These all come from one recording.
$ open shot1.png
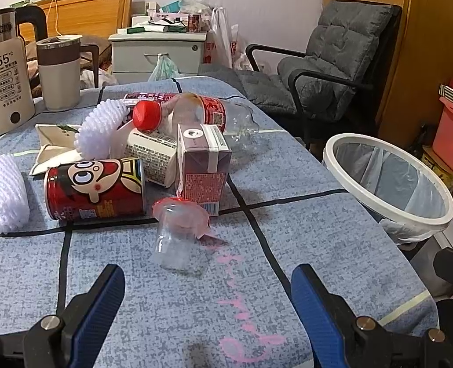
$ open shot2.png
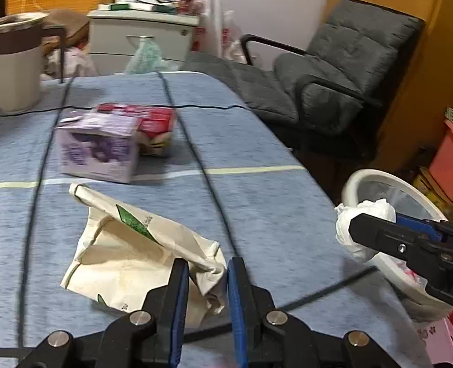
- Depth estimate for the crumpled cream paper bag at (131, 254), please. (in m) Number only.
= 0.117
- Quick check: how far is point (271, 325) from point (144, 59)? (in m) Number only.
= 0.949
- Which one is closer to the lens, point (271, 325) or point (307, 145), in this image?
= point (271, 325)
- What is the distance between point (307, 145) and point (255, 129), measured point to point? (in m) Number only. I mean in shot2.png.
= 0.348
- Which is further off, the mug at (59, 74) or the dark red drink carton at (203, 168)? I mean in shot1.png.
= mug
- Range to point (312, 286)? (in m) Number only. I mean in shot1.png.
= 0.095
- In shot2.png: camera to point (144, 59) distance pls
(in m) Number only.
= 0.838
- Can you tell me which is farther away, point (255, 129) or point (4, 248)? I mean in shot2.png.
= point (255, 129)
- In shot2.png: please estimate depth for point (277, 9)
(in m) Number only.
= 1.172
